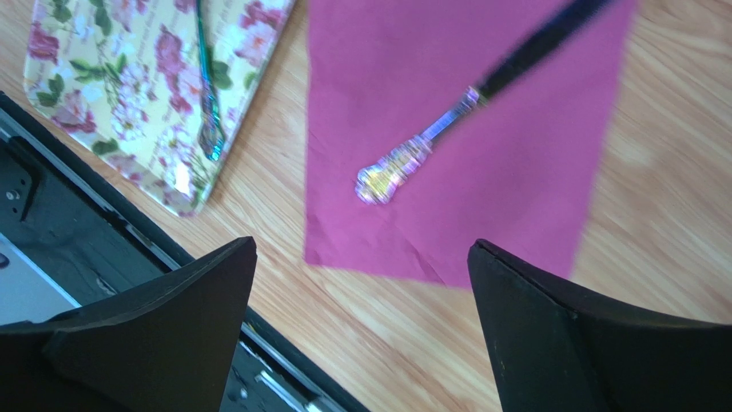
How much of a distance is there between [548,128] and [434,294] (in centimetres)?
14.5

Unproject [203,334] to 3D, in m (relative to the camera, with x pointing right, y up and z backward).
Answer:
(-0.045, -0.037, -0.104)

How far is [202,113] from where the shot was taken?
0.303 meters

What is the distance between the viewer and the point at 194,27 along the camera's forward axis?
28.7 cm

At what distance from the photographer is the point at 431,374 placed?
12.08 inches

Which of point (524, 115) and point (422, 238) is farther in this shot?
point (422, 238)

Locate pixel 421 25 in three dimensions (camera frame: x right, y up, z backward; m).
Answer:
(0.040, 0.118, -0.241)

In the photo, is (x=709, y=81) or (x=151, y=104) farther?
(x=151, y=104)

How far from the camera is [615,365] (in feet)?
0.203

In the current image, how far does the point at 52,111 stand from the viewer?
349mm

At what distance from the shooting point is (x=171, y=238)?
0.362 meters

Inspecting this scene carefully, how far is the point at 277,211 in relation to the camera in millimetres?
312

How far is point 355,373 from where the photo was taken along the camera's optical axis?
1.083ft

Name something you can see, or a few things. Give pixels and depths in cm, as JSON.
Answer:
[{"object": "slim utensil", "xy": [413, 155], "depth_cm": 26.3}]

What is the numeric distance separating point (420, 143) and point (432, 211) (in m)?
0.050

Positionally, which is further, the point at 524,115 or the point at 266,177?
the point at 266,177

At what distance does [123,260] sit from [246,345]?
0.519ft

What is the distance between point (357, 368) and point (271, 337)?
0.089 meters
